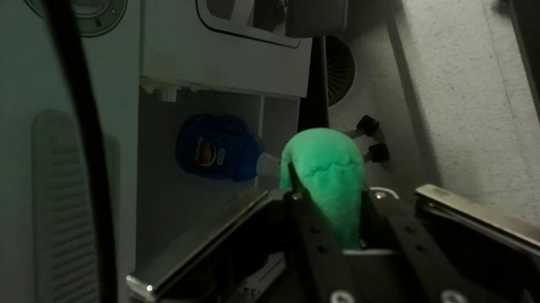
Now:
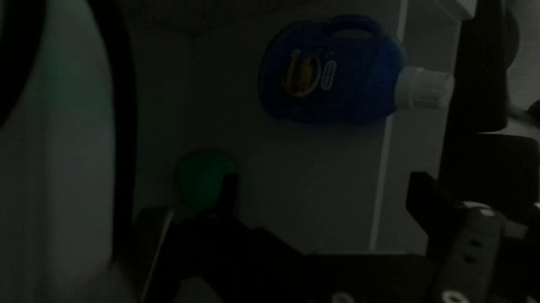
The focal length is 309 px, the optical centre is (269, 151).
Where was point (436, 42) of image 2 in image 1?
[287, 112]
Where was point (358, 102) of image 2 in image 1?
[238, 172]
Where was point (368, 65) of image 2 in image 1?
[242, 153]
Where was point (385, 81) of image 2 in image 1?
[251, 162]
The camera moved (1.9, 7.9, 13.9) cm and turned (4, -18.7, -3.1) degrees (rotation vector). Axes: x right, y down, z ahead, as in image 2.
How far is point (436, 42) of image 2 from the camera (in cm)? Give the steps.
Match in image 1: (287, 112)
Lens distortion: small
Without the rotation = (287, 112) rotated by (-4, 18.7, 3.1) degrees = (395, 136)
Shift in y = 136 - 42 = 94 px
Pixels from centre = 136 - 151 = -15 px
Depth = (focal length * move down - pixels from centre * move ahead) / shift = (309 * 7.9 - (-15) * 13.9) / 94 = (2441.1 - (-208.5)) / 94 = 2649.6 / 94 = 28.2 cm
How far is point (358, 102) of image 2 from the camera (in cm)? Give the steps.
Match in image 1: (238, 172)
Lens distortion: small
Without the rotation = (238, 172) rotated by (-4, 18.7, 3.1) degrees = (339, 196)
Shift in y = 196 - 102 = 94 px
Pixels from centre = 196 - 151 = 45 px
Depth = (focal length * move down - pixels from centre * move ahead) / shift = (309 * 7.9 - 45 * 13.9) / 94 = (2441.1 - 625.5) / 94 = 1815.6 / 94 = 19.3 cm
